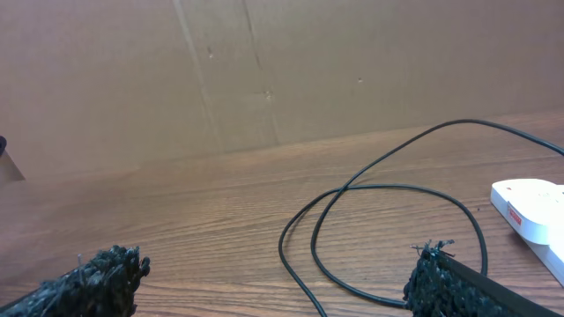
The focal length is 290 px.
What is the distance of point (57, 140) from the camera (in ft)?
2.548

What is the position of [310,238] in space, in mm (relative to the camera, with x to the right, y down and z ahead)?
(40, 103, 363)

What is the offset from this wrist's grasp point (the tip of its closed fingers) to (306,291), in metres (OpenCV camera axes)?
(0.027, 0.102, 0.193)

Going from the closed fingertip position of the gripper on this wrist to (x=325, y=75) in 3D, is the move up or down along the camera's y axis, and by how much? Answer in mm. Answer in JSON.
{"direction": "up", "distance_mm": 198}

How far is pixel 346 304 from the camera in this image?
0.892 feet

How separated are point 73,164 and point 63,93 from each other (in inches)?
8.29

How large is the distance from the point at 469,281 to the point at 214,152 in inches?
26.12

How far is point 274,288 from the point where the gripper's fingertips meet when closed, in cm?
23.8

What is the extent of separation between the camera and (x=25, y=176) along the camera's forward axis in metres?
0.868

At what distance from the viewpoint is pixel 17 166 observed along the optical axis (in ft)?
2.801

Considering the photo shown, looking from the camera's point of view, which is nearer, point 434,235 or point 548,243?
point 548,243

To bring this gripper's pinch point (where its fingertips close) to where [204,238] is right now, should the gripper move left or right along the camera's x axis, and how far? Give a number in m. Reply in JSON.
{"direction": "left", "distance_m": 0.108}

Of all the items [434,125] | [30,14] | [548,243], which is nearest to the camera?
[548,243]

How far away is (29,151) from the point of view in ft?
2.676

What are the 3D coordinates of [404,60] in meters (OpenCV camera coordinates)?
(0.233, -0.181, 0.532)

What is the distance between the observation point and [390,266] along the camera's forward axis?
0.298m

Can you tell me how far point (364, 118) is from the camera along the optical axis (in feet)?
1.952

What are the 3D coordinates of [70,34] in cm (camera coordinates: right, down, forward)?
(-46.6, -27.4, 63.3)

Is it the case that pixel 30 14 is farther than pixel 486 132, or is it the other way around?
pixel 30 14

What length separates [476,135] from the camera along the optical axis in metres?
0.492

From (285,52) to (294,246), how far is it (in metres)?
0.382

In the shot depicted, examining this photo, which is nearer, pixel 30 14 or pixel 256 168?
pixel 256 168

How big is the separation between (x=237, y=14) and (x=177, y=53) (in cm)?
15.7

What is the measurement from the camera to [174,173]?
0.647 meters

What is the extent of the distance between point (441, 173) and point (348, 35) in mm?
296

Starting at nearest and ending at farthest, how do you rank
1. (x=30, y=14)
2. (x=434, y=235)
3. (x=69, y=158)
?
(x=434, y=235)
(x=30, y=14)
(x=69, y=158)

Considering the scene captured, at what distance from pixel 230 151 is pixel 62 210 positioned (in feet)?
1.247
